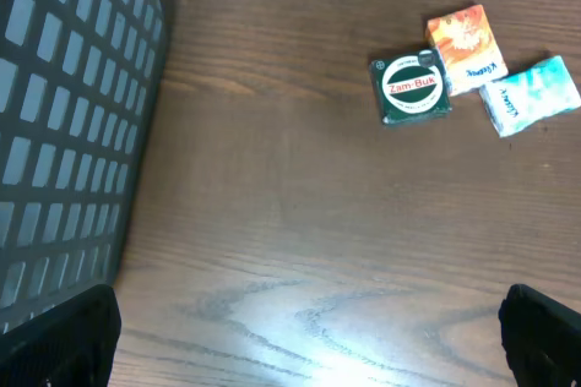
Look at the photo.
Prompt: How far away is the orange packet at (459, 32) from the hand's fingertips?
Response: 35cm

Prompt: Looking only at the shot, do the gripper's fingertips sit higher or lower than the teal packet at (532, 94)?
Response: lower

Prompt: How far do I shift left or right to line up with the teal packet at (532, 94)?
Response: right by 20cm

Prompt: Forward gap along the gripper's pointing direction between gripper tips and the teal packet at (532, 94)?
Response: 28cm

